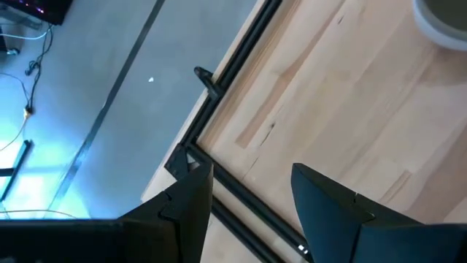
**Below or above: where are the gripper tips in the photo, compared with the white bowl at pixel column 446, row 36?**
In the photo, the gripper tips are below the white bowl at pixel column 446, row 36.

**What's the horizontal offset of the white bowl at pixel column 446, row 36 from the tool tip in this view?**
Probably 8.5 in to the right.

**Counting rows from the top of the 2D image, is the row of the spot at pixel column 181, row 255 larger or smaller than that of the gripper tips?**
The row number is larger for the spot at pixel column 181, row 255.

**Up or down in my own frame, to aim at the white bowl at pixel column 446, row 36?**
That's a move up.

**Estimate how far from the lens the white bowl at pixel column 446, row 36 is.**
Roughly 9.9 in.

